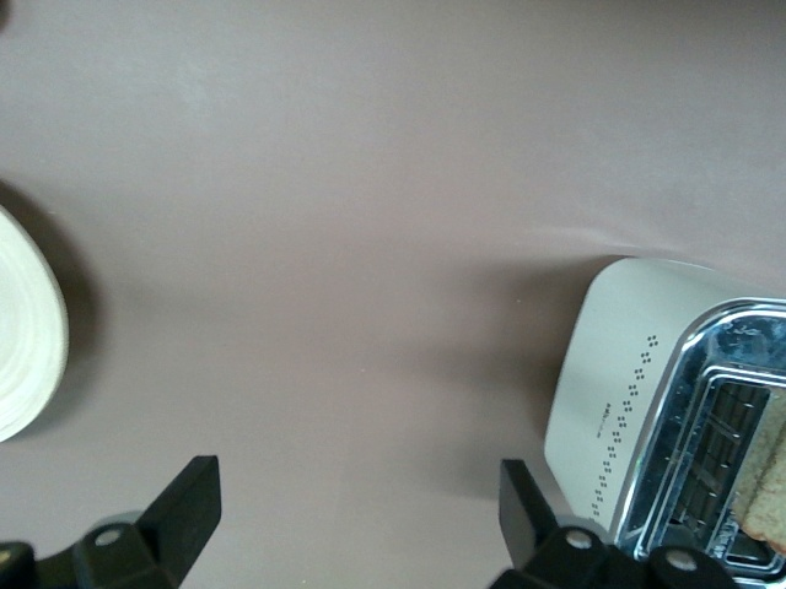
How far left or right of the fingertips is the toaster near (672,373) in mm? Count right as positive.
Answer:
+196
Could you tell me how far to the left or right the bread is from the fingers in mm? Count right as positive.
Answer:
+265
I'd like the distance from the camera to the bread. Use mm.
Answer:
328
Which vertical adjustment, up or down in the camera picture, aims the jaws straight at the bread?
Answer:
down
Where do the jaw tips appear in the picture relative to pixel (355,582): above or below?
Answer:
above
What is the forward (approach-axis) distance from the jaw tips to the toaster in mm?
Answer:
148
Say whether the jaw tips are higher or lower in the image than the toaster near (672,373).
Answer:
lower
